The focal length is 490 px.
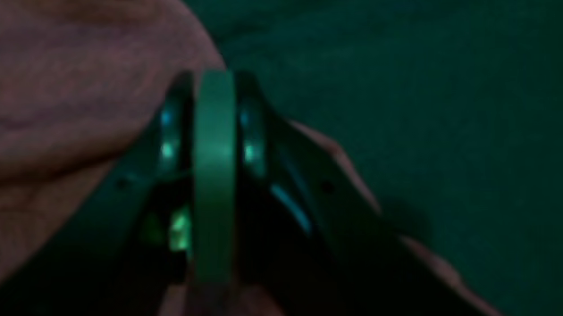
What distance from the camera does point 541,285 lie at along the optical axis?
5.98 inches

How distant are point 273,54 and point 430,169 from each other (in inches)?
2.25

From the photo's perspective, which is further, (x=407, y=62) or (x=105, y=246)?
(x=407, y=62)

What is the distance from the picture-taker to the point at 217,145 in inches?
3.53

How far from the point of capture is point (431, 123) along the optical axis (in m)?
0.15

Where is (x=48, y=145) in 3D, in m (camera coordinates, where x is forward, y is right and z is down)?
(0.133, -0.067, -0.004)

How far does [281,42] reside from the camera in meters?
0.15

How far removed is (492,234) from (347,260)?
0.327 feet

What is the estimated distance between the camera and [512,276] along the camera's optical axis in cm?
15.1

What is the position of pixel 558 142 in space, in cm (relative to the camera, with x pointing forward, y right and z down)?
(15.3, 8.0, -0.5)

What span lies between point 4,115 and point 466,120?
0.449 feet

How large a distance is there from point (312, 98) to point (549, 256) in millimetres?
82

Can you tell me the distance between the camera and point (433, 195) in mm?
150

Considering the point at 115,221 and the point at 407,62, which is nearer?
the point at 115,221

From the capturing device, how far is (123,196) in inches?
2.95

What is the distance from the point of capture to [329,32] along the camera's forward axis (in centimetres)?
14.8

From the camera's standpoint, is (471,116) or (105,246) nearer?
(105,246)

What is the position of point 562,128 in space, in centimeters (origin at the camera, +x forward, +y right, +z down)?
(15.3, 8.1, -0.9)

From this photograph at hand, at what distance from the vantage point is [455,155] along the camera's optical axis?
0.15 m

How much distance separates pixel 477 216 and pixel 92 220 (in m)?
0.12

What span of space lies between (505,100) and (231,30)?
83 mm
